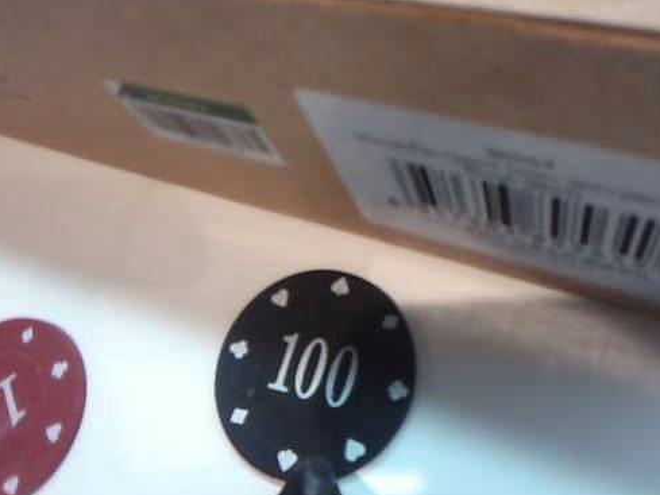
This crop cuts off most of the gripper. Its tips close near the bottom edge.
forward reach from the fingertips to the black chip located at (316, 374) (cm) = 2.1
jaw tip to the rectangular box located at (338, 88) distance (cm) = 5.9
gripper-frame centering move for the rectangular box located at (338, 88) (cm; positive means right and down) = [0.5, -5.8]
